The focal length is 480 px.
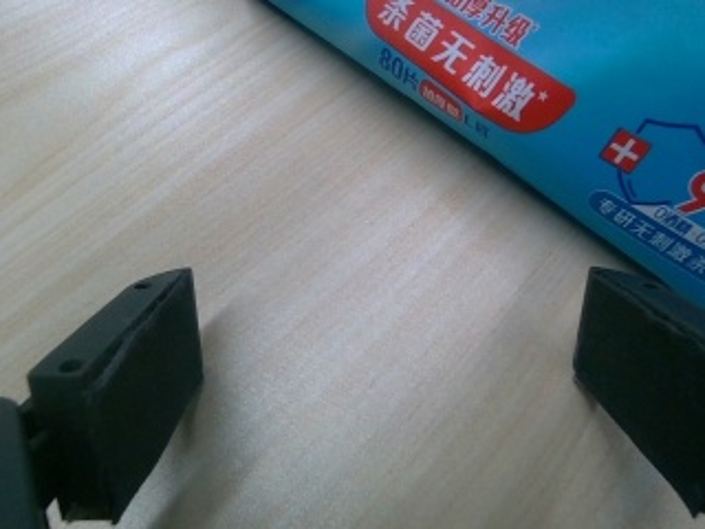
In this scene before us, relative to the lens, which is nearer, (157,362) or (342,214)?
(157,362)

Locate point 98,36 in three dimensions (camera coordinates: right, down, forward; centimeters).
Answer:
(-8.3, -7.5, 15.4)

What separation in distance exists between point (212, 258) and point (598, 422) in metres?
0.09

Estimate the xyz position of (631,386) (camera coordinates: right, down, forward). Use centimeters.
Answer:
(4.5, 2.0, 7.9)

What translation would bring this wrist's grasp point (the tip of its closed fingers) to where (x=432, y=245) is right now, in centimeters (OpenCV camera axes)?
(1.3, -1.2, 0.4)

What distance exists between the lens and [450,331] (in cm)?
10.7

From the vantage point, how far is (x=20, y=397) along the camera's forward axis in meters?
0.10

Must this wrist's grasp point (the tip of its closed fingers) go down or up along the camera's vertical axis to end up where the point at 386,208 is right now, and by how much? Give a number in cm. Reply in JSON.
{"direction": "up", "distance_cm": 2.2}

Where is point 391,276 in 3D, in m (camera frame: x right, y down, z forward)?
(0.009, 0.003, 0.114)

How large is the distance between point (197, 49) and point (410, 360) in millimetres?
119

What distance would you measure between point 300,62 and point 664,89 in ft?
0.33

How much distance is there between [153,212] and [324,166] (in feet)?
0.15

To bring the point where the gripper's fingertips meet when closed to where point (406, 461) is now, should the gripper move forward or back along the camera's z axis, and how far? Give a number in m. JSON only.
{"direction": "back", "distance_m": 0.020}

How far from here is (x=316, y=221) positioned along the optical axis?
0.397 ft

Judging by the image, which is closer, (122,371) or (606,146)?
(122,371)

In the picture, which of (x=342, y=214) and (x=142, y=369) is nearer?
(x=142, y=369)

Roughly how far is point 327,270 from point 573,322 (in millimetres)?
58

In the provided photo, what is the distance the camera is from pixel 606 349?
3.29 inches

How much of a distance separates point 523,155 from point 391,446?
7.1 centimetres

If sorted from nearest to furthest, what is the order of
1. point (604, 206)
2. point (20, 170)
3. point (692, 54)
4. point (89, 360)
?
point (89, 360) → point (692, 54) → point (604, 206) → point (20, 170)

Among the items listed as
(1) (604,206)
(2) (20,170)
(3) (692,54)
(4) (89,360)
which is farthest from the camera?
(2) (20,170)

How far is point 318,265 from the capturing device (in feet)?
0.38

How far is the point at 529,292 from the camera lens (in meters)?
0.11

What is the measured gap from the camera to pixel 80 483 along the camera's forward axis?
6.0 cm

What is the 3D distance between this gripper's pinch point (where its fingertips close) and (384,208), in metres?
0.02

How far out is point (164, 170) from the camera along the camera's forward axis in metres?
0.13

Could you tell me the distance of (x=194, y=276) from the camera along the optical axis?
113 millimetres
